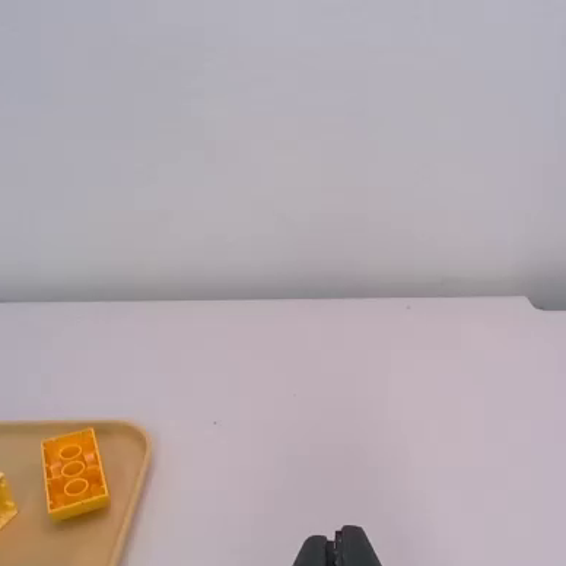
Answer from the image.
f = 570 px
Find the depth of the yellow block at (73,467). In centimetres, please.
33.5
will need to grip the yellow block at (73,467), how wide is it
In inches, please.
1.3
